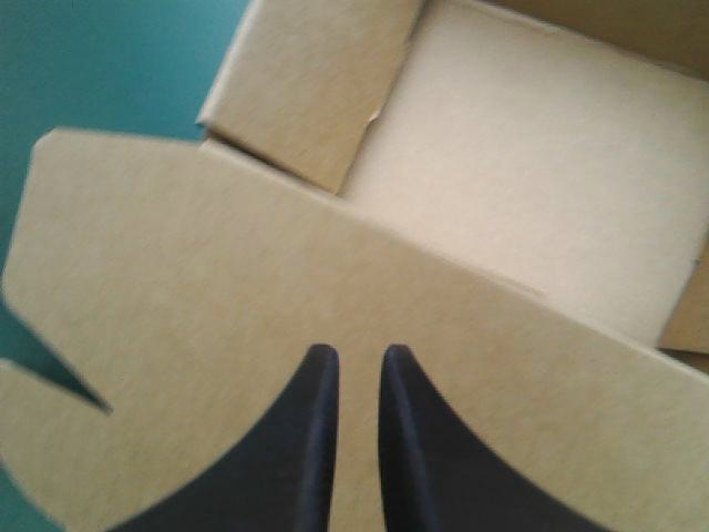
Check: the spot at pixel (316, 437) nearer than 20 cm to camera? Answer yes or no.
yes
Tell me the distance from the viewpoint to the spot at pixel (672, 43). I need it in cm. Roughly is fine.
roughly 34 cm
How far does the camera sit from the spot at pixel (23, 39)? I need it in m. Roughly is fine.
roughly 0.42 m
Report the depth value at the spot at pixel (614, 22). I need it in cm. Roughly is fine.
roughly 35 cm
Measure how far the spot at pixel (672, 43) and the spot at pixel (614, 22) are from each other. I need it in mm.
roughly 37 mm
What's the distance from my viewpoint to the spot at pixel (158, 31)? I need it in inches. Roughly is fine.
roughly 16 in
